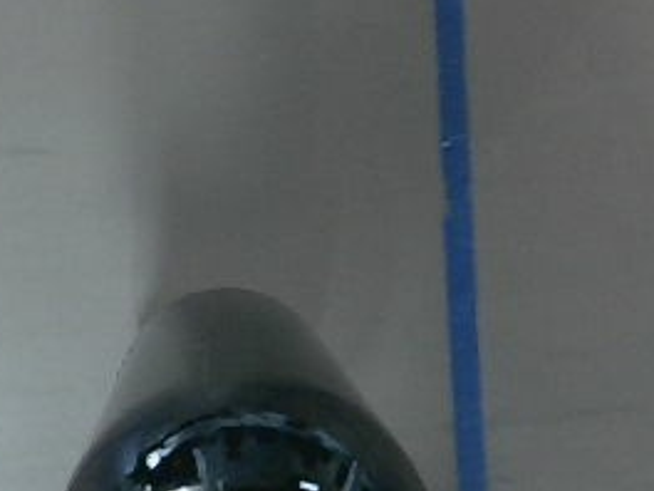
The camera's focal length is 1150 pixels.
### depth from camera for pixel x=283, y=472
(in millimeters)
187 millimeters

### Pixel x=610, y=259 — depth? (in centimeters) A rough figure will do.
41 centimeters

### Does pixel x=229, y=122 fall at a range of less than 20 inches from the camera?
yes

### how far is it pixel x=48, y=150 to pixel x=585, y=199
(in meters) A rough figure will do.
0.18 meters

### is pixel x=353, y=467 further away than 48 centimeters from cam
no

